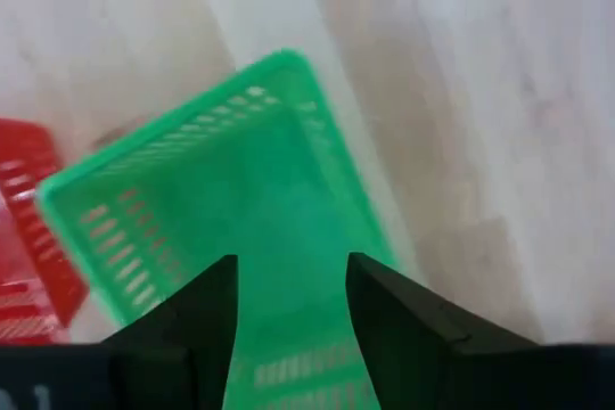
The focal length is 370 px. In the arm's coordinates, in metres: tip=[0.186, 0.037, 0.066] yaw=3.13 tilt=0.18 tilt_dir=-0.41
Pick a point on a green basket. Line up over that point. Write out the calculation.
Green basket: pixel (230, 181)
Where the gripper would land: (304, 198)
Error right in the image ~ -0.038 m
Error up in the image ~ 0.007 m
Image right, in the arm's axes = (cos(yaw), sin(yaw)) = (cos(3.13), sin(3.13)) = (-1.000, 0.012)
Image up, in the arm's axes = (-sin(yaw), cos(yaw)) = (-0.012, -1.000)
Move = error right * image right + error up * image up = -0.038 * (-1.000, 0.012) + 0.007 * (-0.012, -1.000) = (0.038, -0.007) m
New position = tip + move = (0.186, 0.037) + (0.038, -0.007) = (0.224, 0.030) m
Distance to move = sqrt(0.038**2 + (-0.007)**2) = 0.039 m
Lined up before moving (within 0.02 m)? 0.039 >= 0.02, so no
